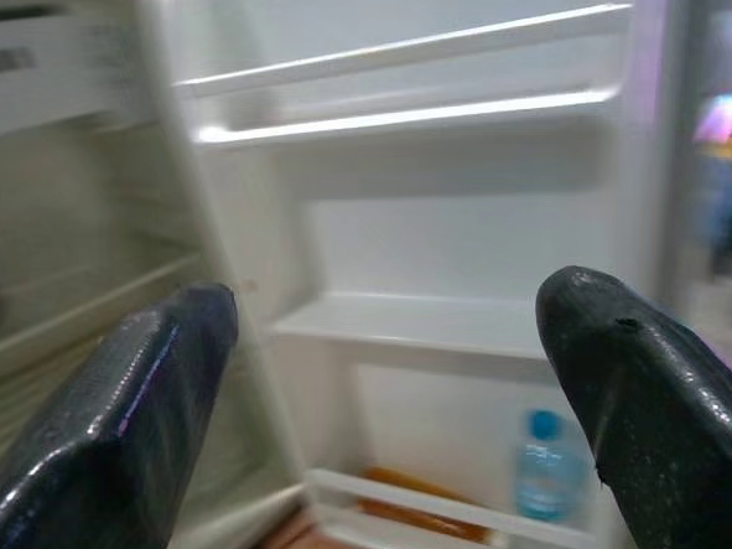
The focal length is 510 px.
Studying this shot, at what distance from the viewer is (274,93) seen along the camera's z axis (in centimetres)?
44.1

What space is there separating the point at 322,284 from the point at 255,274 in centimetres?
7.7

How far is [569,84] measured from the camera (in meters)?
0.317

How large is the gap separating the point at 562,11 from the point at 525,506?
459 millimetres

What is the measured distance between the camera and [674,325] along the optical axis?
0.071 meters

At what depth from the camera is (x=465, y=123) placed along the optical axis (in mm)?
343

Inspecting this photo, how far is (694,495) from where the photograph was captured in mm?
61

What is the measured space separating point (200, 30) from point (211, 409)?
0.409 meters

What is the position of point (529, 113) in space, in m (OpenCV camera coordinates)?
(0.104, -0.102, 0.322)

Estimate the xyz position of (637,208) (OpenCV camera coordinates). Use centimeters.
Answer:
(16.9, -4.1, 31.4)

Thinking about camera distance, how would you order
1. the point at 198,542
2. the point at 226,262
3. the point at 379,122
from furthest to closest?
the point at 198,542
the point at 226,262
the point at 379,122

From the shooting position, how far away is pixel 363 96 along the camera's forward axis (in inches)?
15.75

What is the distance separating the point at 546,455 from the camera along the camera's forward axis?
1.630 ft

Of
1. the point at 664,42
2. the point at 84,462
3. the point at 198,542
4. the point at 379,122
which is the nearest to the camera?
the point at 84,462

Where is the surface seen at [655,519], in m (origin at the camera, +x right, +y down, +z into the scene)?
(0.039, 0.033, 0.068)

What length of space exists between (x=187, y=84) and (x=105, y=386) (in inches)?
15.41

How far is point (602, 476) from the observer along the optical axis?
0.081 metres

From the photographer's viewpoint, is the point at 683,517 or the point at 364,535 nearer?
the point at 683,517

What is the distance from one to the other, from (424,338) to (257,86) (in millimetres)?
254

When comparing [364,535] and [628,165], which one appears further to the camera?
[364,535]

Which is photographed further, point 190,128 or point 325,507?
point 325,507

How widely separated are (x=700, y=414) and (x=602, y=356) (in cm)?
1.8

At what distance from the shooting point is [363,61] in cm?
33.2
